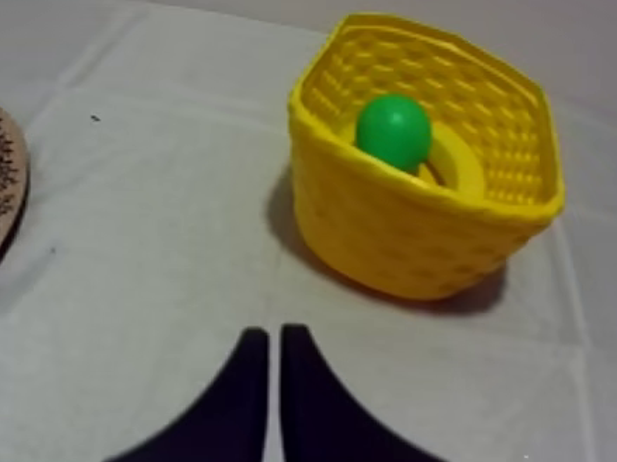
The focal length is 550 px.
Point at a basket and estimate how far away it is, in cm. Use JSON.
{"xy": [399, 242], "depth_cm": 30.7}
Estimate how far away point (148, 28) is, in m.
0.553
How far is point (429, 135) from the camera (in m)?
0.411
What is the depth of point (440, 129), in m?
0.449
